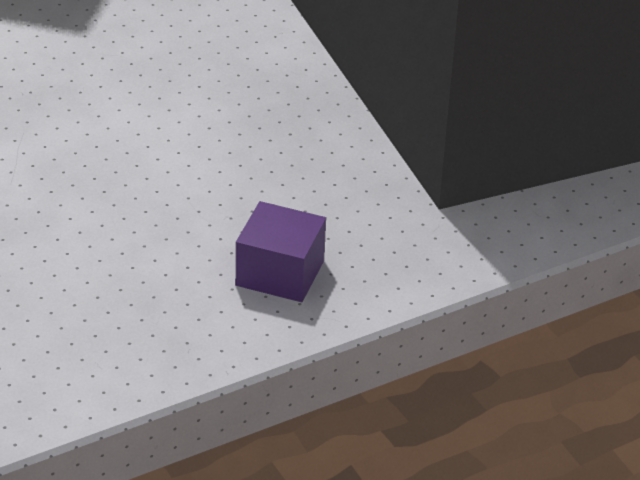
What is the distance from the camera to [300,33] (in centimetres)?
89.3

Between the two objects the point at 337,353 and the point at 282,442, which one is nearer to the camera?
the point at 337,353

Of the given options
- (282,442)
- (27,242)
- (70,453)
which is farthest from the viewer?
(282,442)

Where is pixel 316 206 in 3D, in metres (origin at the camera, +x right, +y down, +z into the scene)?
(-0.001, -0.014, 0.798)

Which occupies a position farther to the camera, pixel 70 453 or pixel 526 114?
pixel 526 114

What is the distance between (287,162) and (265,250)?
8.6 centimetres

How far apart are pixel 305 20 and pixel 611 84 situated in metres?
0.17

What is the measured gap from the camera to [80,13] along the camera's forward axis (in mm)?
899

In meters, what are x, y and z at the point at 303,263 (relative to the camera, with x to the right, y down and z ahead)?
(-0.006, 0.009, 0.740)

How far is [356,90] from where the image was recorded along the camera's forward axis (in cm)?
85.8

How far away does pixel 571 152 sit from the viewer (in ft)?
2.65

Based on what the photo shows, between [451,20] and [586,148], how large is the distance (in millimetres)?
101

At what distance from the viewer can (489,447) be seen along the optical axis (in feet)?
5.19

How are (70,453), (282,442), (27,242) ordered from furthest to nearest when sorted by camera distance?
(282,442) → (27,242) → (70,453)

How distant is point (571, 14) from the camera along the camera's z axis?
760 millimetres

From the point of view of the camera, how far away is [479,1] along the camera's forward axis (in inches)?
29.05

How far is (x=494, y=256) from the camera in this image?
778 millimetres

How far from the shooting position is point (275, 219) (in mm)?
756

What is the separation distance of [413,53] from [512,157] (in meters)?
0.06

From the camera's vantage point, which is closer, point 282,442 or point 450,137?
point 450,137

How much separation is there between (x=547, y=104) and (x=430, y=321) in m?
0.10

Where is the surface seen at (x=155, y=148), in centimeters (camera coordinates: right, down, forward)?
(-6.9, -3.9, 82.4)

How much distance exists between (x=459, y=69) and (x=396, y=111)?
0.07 m
